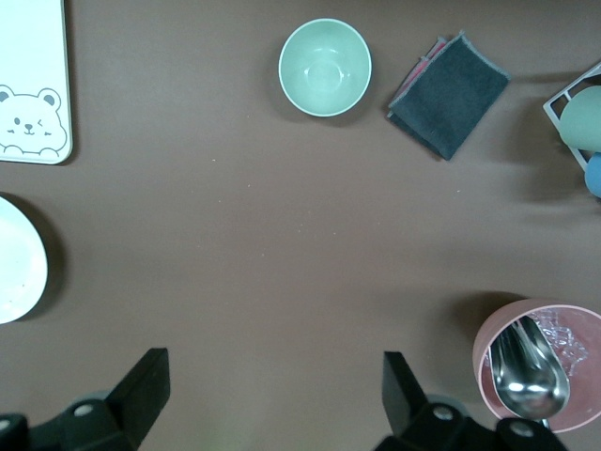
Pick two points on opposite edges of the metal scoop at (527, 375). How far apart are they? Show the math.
Real span: about 10.2 cm
Opposite edges: (497, 395), (557, 357)
Span in the image = sqrt((557 - 497)^2 + (395 - 357)^2) = 71 px
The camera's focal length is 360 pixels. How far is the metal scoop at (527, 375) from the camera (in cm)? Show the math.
Distance = focal length * real span / span in the image = 360 * 10.2 / 71 = 51.7 cm
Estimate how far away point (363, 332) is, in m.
0.60
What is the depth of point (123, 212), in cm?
57.7
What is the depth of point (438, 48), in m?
0.51
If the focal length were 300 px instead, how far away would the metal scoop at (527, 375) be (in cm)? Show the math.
Distance = focal length * real span / span in the image = 300 * 10.2 / 71 = 43.1 cm
